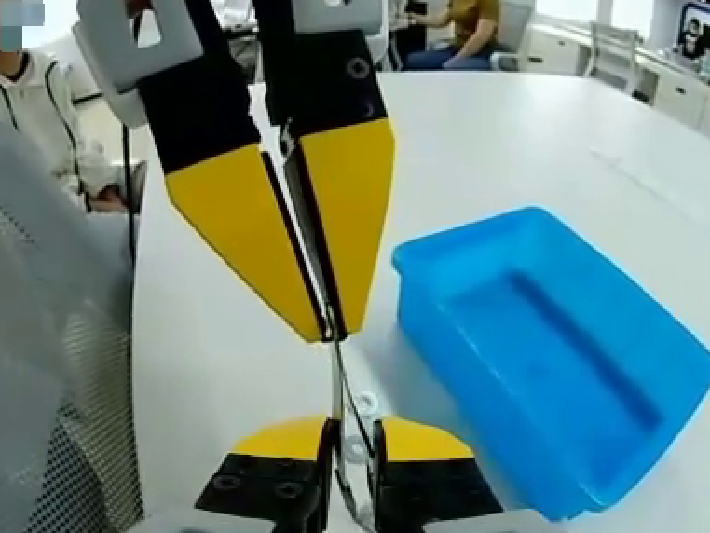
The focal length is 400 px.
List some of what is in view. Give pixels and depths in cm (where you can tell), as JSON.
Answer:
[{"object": "blue container", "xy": [554, 355], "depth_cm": 21.6}, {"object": "thin metal tweezers", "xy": [340, 394]}]

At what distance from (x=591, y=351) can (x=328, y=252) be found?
210 millimetres

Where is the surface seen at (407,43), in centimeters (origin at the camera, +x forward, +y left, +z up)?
(212.9, -32.9, 136.2)

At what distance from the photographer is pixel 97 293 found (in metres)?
0.237

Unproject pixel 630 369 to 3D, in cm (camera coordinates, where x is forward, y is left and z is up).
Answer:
(19.0, -16.6, -6.7)

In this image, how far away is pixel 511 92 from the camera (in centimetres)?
69.0

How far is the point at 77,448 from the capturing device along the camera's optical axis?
15.7cm

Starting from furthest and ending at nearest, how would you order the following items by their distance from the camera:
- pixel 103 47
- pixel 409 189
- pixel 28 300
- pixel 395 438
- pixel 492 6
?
pixel 492 6, pixel 409 189, pixel 28 300, pixel 395 438, pixel 103 47

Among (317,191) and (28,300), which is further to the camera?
(28,300)

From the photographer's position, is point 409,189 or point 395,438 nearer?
point 395,438

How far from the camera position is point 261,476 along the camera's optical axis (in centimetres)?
7.3

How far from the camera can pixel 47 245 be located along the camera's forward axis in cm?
20.1

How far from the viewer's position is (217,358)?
0.215m

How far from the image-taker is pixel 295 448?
3.37 inches

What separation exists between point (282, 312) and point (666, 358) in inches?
8.35

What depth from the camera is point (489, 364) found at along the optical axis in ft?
0.518

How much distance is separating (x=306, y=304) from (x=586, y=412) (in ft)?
0.611

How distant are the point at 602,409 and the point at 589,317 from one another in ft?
0.201
